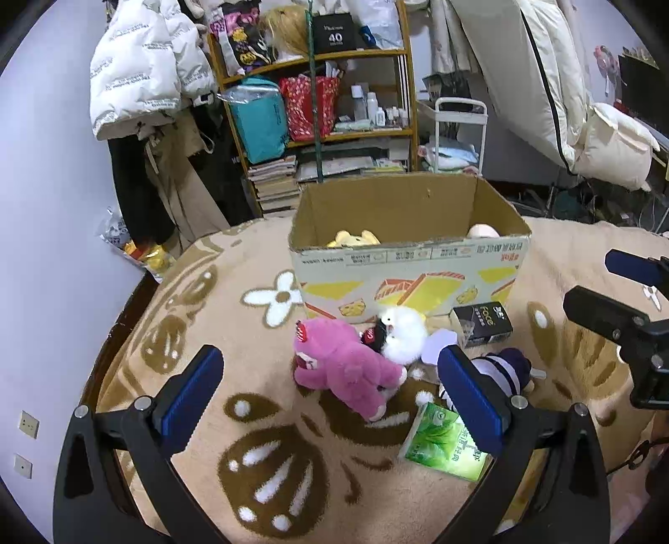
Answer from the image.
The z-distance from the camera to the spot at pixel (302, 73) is 72 cm.
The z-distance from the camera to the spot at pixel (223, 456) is 19 cm.
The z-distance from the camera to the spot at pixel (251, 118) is 76 cm.
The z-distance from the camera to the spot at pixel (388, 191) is 33 cm.
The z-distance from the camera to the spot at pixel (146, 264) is 92 cm.
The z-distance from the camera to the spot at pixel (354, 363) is 21 cm.
